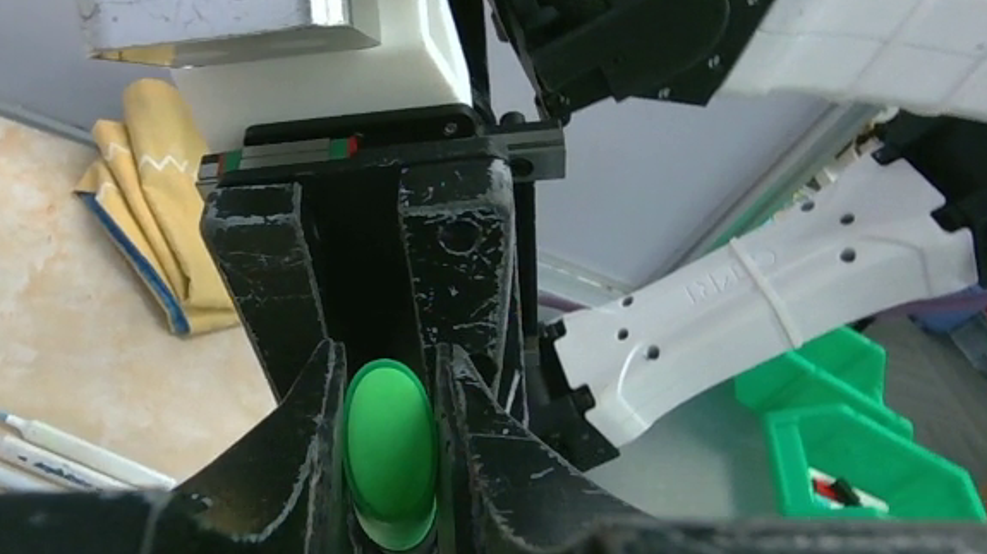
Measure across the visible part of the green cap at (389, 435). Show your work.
Real size ~ 3.1 cm
Opposite edges: (387, 359), (394, 549)
Size in pixels = sqrt((394 - 387)**2 + (549 - 359)**2) = 190 px
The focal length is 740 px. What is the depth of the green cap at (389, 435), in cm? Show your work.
Depth = focal length * real size / size in pixels = 740 * 3.1 / 190 = 12.1 cm
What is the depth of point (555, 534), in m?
0.065
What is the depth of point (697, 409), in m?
0.708
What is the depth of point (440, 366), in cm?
13.5
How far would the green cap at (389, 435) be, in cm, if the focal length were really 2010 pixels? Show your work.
Depth = focal length * real size / size in pixels = 2010 * 3.1 / 190 = 32.8 cm
